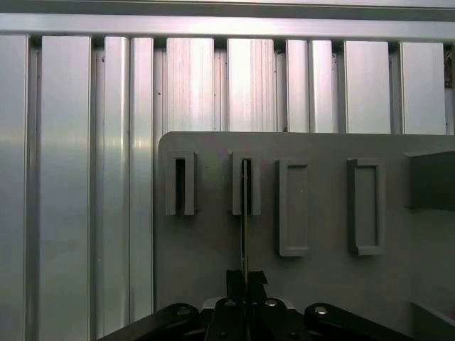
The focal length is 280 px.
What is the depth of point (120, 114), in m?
0.18
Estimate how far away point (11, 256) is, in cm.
17.5
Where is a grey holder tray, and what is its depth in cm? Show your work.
Pixel: (338, 237)
Endpoints: (303, 308), (307, 134)
Apparent size = √((307 − 303)² + (308 − 134)²) = 174 px
True size ≈ 11.0 cm
Depth = focal length × true size / apparent size = 280 × 11.0 / 174 = 17.7 cm
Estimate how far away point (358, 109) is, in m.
0.19
